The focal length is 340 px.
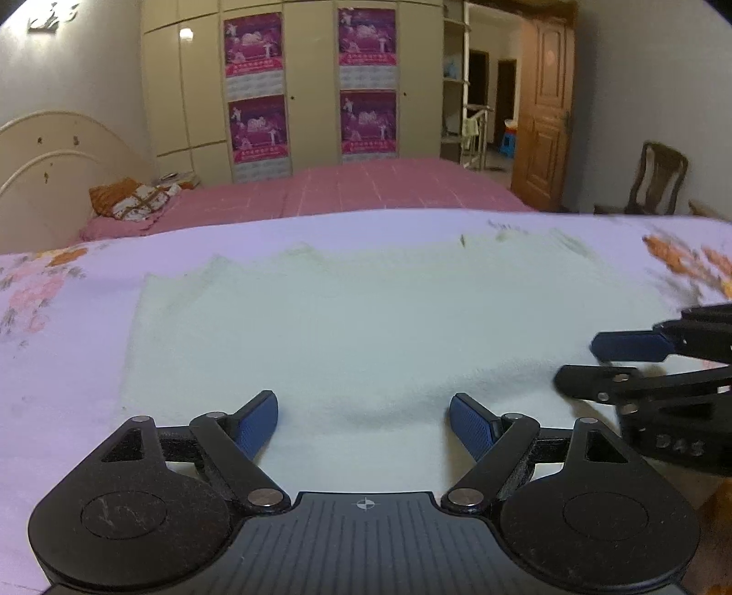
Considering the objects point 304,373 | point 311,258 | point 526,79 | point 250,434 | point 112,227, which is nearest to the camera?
point 250,434

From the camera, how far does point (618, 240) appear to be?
1.131 ft

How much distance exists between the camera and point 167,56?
1.505m

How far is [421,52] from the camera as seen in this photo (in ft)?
6.132

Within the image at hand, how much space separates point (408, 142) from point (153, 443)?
2.607m

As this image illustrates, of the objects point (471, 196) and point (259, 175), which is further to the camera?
point (259, 175)

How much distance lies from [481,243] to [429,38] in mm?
2458

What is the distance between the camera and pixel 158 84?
161.3cm

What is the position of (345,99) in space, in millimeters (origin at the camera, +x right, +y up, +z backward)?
(-134, 1501, -2017)

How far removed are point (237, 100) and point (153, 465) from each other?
2.475m

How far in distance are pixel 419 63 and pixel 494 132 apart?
365.6cm

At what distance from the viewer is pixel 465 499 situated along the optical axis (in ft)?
0.198

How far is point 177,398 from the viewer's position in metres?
0.159

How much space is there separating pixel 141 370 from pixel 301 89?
2.364 m

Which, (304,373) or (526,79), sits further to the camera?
(526,79)

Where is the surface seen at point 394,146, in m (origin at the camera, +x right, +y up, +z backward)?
(0.217, 1.253, -2.286)

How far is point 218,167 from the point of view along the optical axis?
82.63 inches

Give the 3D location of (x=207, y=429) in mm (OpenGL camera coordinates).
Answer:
(-45, -32, -86)

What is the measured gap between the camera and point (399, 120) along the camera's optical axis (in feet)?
7.142

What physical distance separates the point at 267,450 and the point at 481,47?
6352 mm

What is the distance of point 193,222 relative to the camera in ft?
4.183

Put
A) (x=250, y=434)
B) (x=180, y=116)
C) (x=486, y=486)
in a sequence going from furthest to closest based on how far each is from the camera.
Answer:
(x=180, y=116) → (x=250, y=434) → (x=486, y=486)

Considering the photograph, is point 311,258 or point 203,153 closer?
point 311,258
